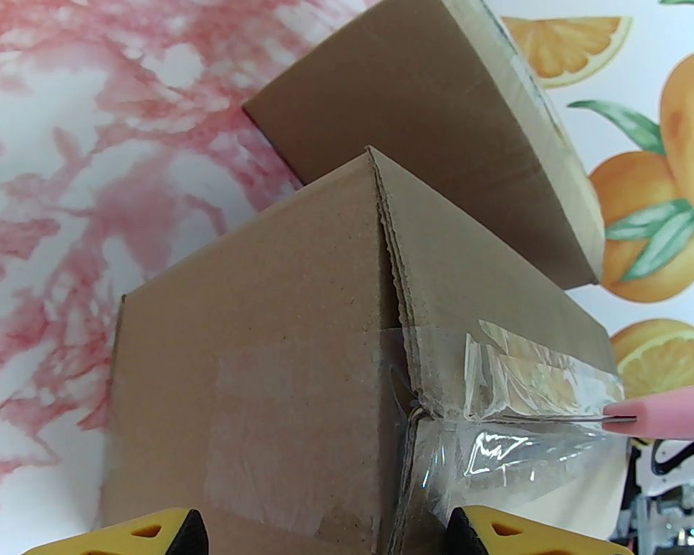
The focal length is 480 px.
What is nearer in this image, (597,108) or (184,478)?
(184,478)

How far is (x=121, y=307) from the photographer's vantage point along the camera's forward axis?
21.6 centimetres

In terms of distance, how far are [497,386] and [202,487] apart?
89mm

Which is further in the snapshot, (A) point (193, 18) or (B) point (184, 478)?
(A) point (193, 18)

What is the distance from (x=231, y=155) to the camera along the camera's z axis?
304 millimetres

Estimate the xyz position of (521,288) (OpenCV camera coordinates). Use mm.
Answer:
(60, 3, 156)

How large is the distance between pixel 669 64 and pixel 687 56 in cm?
4.1

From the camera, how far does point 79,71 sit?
22.8 centimetres

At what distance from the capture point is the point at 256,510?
0.356ft

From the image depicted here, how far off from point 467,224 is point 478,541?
0.093 m

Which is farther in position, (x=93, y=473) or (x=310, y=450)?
(x=93, y=473)

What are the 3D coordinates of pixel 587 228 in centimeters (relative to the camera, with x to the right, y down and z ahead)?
(16.7, -3.5, 29.8)

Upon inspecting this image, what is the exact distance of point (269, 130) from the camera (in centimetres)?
32.5

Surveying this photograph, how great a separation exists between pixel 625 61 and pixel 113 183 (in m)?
0.781

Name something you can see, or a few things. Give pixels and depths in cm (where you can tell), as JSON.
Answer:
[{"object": "clear tape", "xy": [521, 386]}, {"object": "brown cardboard box", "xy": [250, 370], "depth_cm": 12.7}]

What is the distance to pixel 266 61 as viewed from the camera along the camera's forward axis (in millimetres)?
358

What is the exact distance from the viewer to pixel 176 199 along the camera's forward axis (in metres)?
0.261

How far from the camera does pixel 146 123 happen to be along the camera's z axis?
0.846 ft
